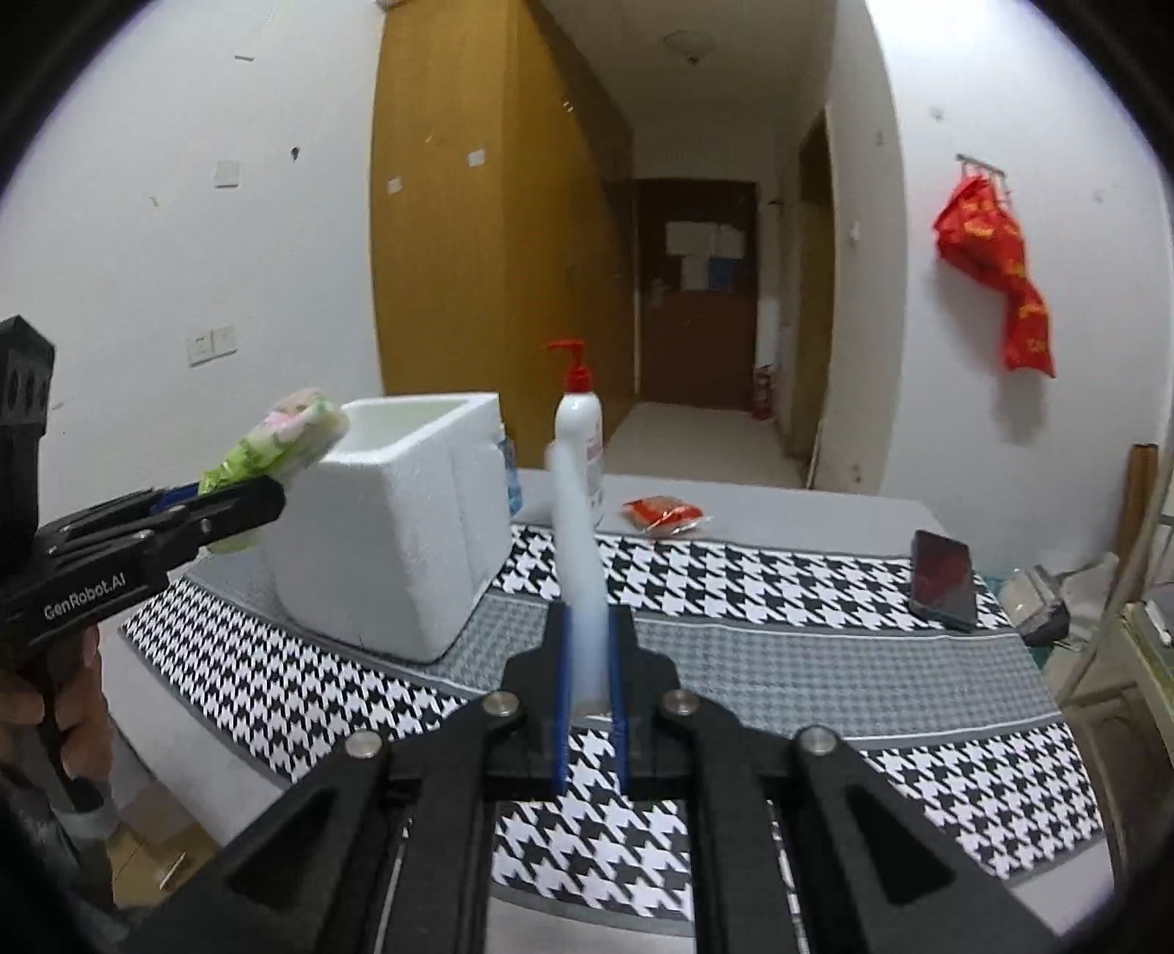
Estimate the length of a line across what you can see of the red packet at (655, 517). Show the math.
Actual span ≈ 8.5 cm
Edge pixels: (627, 520), (703, 513)
Span in pixels = √((703 - 627)² + (520 - 513)²) = 76 px
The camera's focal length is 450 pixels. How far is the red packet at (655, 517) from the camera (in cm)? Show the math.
Depth = focal length · actual span / span in pixels = 450 · 8.5 / 76 = 50.3 cm
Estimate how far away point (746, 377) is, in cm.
366.2
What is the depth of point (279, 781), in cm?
19.5
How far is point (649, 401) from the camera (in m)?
4.004
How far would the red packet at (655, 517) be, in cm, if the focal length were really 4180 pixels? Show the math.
Depth = focal length · actual span / span in pixels = 4180 · 8.5 / 76 = 467.5 cm
